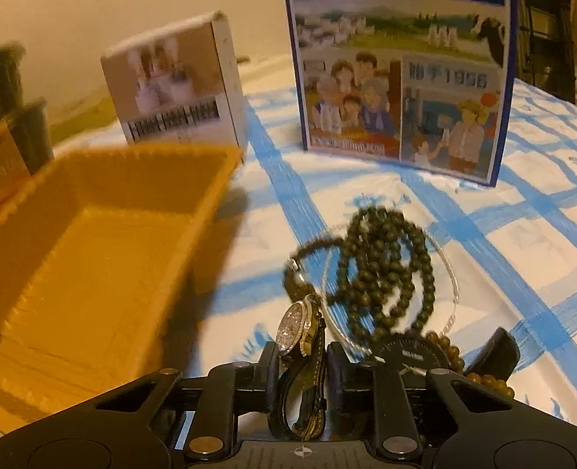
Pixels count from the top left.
What's the camera depth reading for the dark-faced watch seen at (410, 354)? Report lengths in inches.
5.9 inches
The spot at pixel (399, 448) — depth? Report lengths in inches.
2.0 inches
Say the depth of the tray seen at (96, 252). Report lengths in inches.
10.7 inches
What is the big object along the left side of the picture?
It is an open yellow tray with raised sides.
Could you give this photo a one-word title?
Accessories
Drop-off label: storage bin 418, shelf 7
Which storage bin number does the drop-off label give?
The label gives storage bin 418.
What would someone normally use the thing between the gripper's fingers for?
It is normally worn on the wrist to tell the time.
